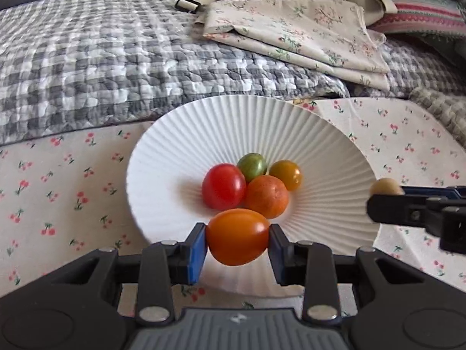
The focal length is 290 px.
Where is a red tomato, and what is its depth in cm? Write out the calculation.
Location: (223, 186)
Edges: (201, 187), (246, 187)
Size in pixels = 246 - 201 = 45 px
True size ≈ 3.6 cm
Depth = focal length · true size / size in pixels = 290 · 3.6 / 45 = 23.2 cm
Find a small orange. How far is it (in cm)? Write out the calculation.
Location: (267, 196)
Edges: (247, 186), (287, 206)
Size in pixels = √((287 - 247)² + (206 - 186)²) = 45 px
True size ≈ 3.7 cm
Depth = focal length · true size / size in pixels = 290 · 3.7 / 45 = 23.8 cm
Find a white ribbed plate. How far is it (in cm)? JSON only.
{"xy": [334, 181], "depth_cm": 25.8}
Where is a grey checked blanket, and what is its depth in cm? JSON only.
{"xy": [81, 58], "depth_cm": 29.9}
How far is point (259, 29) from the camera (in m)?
0.37
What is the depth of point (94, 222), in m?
0.22
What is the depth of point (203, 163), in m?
0.26
